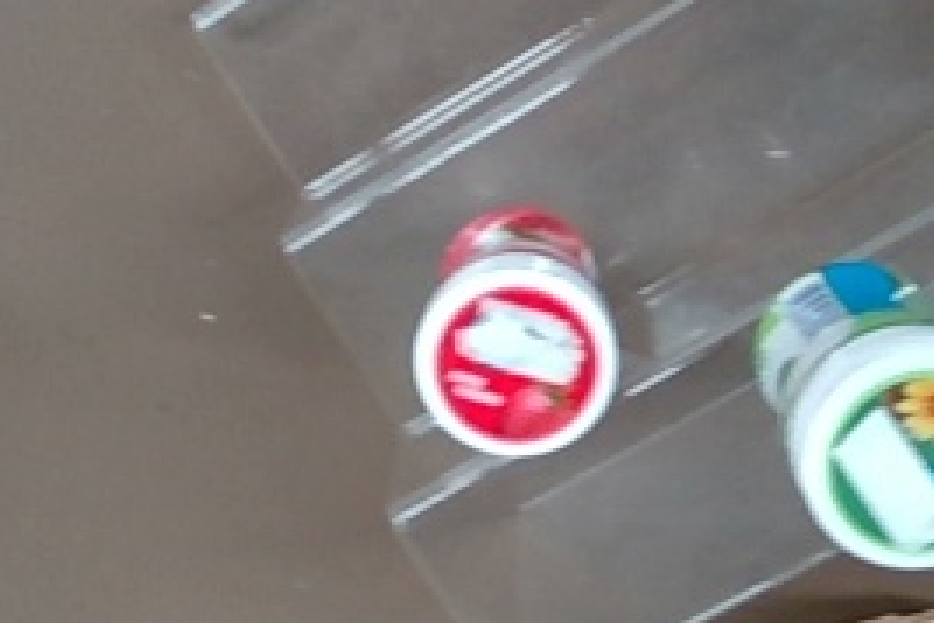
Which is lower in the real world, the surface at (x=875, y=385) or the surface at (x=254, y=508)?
The surface at (x=254, y=508).
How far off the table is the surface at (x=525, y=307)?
About 17.2 cm.
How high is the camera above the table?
About 51.7 cm.
